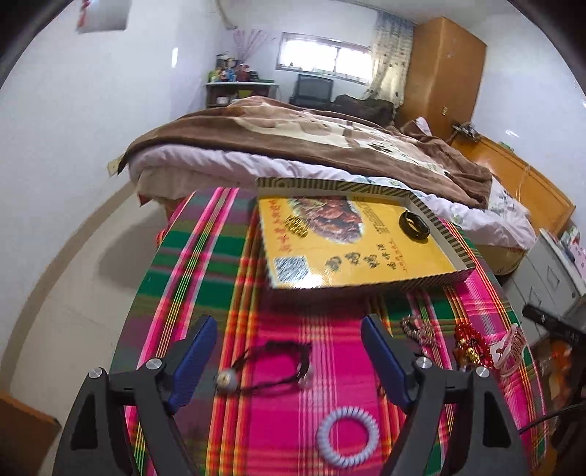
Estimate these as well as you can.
1. Estimate how far from the lens pixel [341, 402] is. Round it. Tell me briefly.
It's roughly 16 centimeters from the lens.
2. depth of pixel [385, 363]
Round it. Tell me briefly.
Maybe 8 centimeters.
3. What is the depth value of pixel [140, 329]? Round it. Tell me briefly.
It's roughly 18 centimeters from the lens.
